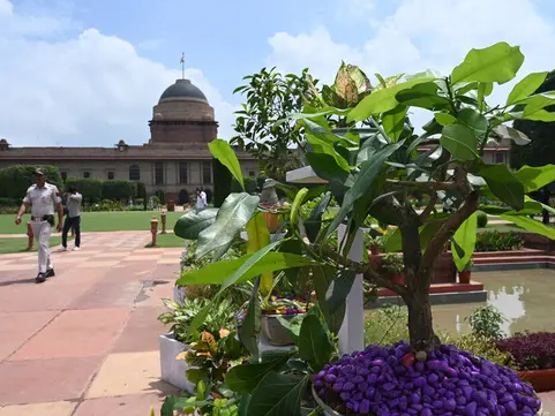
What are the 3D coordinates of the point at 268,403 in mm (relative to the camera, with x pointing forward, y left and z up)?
(1209, 22, -468)

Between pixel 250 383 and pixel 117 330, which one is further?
pixel 117 330

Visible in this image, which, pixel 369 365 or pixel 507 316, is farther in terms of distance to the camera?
pixel 507 316

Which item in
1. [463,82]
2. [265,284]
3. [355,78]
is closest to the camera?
[463,82]

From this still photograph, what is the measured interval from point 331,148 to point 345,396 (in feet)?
1.85

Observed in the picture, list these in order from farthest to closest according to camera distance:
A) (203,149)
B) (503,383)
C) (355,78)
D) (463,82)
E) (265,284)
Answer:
(203,149)
(265,284)
(355,78)
(503,383)
(463,82)

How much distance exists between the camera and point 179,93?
6413 centimetres

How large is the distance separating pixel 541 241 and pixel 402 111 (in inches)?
422

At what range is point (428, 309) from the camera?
124 centimetres

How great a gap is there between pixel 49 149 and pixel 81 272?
53809mm

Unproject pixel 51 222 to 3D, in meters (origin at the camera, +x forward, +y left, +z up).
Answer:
(7.38, 3.24, -0.22)

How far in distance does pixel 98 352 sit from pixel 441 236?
3448 mm

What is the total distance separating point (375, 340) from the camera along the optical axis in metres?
3.09

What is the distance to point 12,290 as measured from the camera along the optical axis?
21.4 feet

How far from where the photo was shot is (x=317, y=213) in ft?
3.86

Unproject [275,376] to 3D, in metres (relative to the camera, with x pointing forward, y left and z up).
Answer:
(1.25, 0.01, -0.42)

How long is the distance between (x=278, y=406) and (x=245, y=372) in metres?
0.21

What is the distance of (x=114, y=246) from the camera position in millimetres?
12861

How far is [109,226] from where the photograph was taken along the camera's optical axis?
22.0 m

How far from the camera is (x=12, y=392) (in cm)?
313

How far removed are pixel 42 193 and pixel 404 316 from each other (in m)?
5.46

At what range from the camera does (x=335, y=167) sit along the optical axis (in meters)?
1.01
